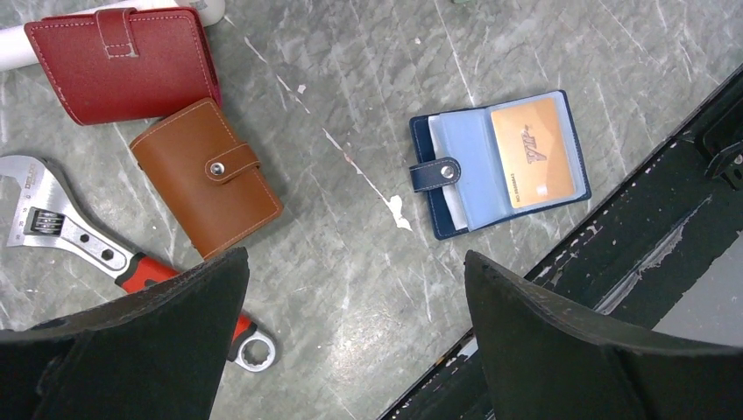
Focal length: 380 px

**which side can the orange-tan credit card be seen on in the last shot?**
right

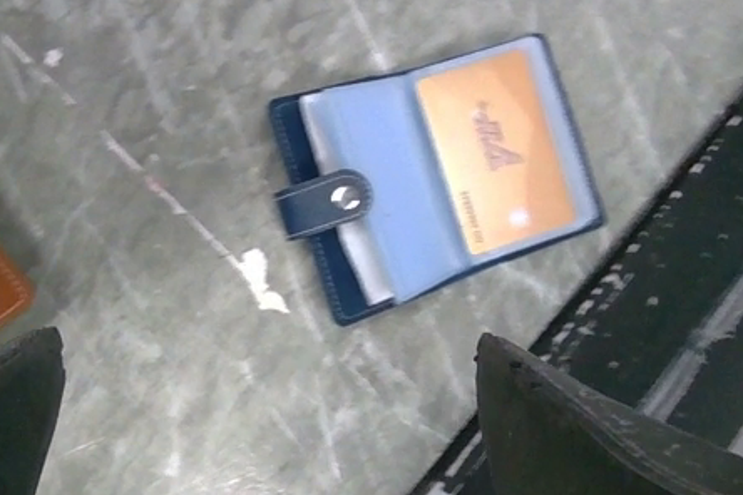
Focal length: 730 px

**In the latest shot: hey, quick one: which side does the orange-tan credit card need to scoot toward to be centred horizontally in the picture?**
left

